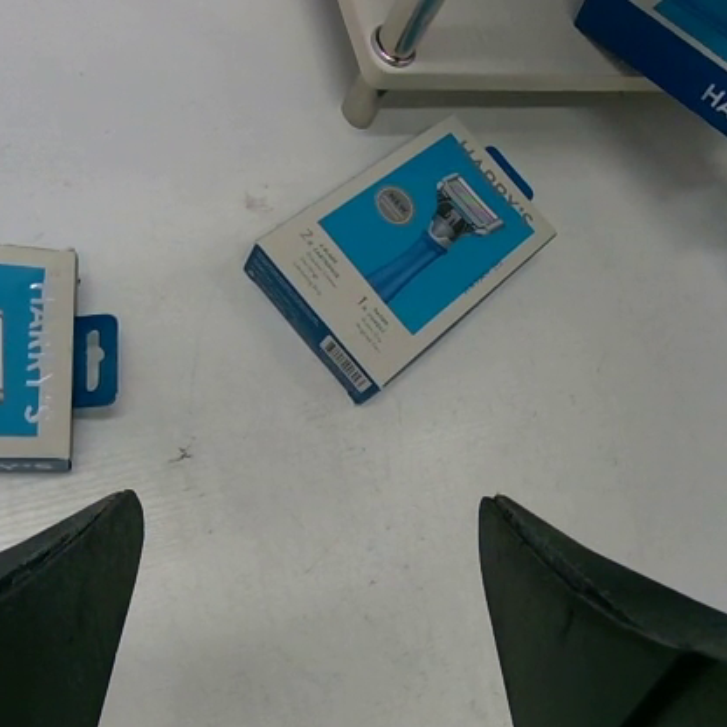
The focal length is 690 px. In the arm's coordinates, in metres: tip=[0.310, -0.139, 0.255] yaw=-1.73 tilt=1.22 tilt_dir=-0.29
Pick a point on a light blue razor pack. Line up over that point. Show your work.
Light blue razor pack: pixel (387, 261)
Going straight down, the gripper lands at: (173, 588)
Error right in the picture ≈ 0.107 m
Error up in the picture ≈ 0.196 m
Picture right, in the arm's axes = (cos(yaw), sin(yaw)) = (cos(-1.73), sin(-1.73)) = (-0.159, -0.987)
Picture up, in the arm's axes = (-sin(yaw), cos(yaw)) = (0.987, -0.159)
Move = error right × picture right + error up × picture up = 0.107 × (-0.159, -0.987) + 0.196 × (0.987, -0.159) = (0.176, -0.137) m
New position = tip + move = (0.310, -0.139) + (0.176, -0.137) = (0.486, -0.276) m
Distance to move = √(0.176² + (-0.137)²) = 0.223 m
Lined up to begin with (within 0.02 m)? 0.223 ≥ 0.02, so no
